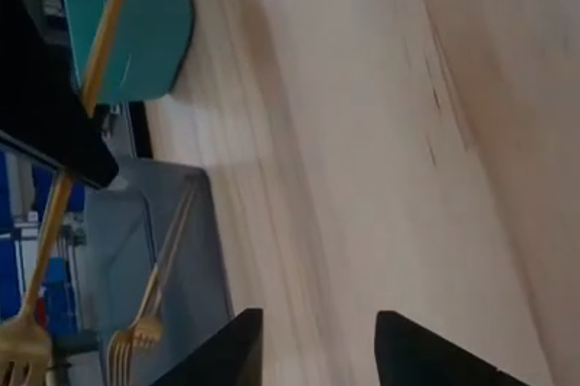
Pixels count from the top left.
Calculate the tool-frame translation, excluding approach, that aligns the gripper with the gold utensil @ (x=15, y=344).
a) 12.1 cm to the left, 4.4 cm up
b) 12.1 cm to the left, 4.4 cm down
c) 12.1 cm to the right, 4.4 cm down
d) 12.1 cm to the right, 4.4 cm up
b
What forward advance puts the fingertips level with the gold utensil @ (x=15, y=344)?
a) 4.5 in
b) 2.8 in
b
